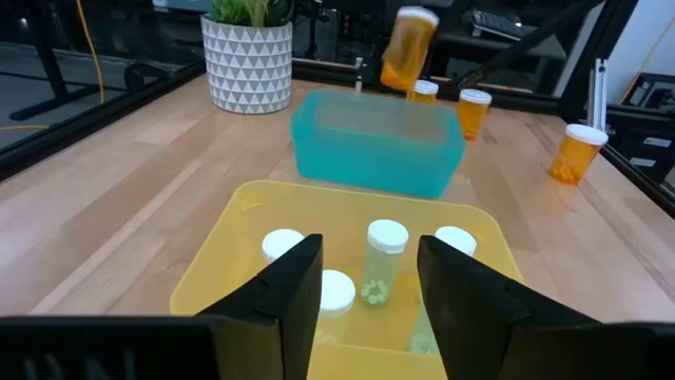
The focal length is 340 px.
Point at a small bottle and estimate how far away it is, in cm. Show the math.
Position in the image: (387, 232)
Edges: (365, 260), (396, 265)
Size in pixels = √((396 - 365)² + (265 - 260)²) = 31 px
Actual size ≈ 2.2 cm
Depth = focal length × actual size / size in pixels = 340 × 2.2 / 31 = 24.1 cm
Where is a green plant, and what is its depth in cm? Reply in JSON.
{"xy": [226, 15], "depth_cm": 46.9}
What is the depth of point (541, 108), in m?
0.681
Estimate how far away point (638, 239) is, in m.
0.358
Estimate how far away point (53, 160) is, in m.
0.375
